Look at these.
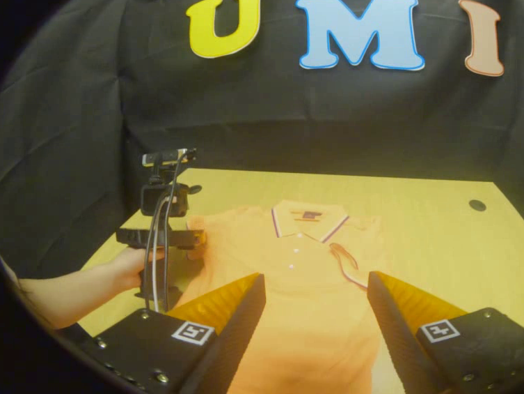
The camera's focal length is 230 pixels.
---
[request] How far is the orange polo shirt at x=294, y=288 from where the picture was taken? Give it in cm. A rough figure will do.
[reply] 34
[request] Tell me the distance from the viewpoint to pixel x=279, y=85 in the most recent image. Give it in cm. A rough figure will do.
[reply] 57
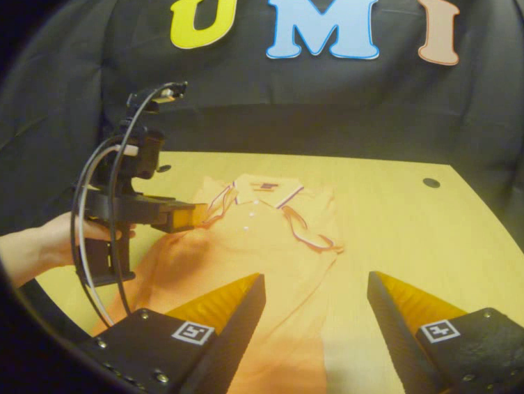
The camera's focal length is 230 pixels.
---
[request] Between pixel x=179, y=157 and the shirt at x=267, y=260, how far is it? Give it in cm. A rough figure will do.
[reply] 58
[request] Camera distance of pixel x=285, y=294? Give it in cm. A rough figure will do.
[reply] 30
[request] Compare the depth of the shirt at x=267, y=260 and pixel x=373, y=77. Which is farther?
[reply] pixel x=373, y=77
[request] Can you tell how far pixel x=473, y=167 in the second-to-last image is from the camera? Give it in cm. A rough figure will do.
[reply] 44
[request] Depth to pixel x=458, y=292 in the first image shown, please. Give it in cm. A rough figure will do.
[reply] 23
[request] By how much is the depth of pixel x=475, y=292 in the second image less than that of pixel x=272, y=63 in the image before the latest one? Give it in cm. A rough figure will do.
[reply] 34
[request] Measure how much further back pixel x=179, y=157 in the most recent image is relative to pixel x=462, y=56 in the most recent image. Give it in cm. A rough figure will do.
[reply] 43
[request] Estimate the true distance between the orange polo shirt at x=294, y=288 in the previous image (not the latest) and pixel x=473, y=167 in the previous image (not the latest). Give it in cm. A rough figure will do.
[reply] 65
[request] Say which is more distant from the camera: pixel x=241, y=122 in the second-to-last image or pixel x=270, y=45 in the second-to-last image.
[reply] pixel x=241, y=122 in the second-to-last image
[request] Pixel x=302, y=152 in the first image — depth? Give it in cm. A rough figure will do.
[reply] 66
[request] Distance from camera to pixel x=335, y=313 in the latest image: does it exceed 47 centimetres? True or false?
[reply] false
